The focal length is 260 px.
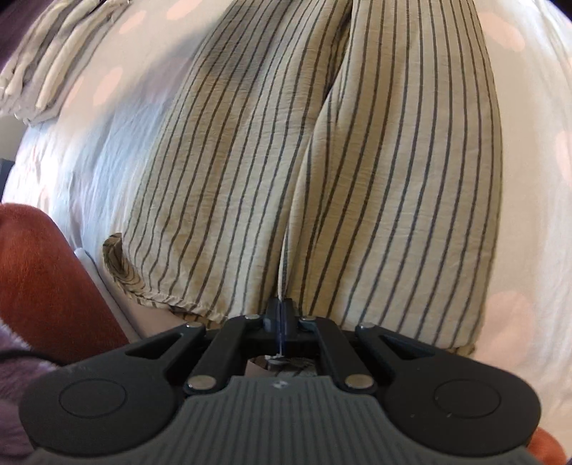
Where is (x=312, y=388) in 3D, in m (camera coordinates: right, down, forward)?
(0.007, 0.032, 0.052)

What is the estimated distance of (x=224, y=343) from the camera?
0.244 feet

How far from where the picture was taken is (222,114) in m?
0.185

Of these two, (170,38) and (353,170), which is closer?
(353,170)

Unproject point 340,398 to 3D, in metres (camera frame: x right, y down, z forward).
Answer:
(0.012, 0.033, 0.048)

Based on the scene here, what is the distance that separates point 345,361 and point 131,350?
0.059 metres

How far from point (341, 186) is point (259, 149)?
6.2cm

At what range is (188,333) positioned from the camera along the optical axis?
0.078 metres

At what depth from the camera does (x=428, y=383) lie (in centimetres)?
4.9

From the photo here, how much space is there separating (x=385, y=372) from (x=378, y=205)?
0.325 feet

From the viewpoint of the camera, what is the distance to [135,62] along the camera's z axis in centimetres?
31.2

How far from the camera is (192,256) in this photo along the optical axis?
0.579 ft

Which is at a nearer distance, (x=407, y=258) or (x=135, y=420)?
(x=135, y=420)

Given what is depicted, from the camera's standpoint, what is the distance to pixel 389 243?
0.442 ft

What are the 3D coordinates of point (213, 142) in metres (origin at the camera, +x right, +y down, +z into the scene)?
(-0.049, -0.072, 0.183)

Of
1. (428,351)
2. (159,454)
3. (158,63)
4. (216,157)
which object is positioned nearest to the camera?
(159,454)

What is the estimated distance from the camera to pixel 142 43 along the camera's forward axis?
31.9 centimetres

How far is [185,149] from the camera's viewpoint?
186mm

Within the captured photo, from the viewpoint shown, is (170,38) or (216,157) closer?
(216,157)

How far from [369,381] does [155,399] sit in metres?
0.048

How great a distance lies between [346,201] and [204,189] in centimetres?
9.7

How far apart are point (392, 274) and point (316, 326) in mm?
62

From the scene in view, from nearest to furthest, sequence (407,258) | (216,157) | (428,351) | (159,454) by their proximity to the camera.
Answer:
(159,454)
(428,351)
(407,258)
(216,157)
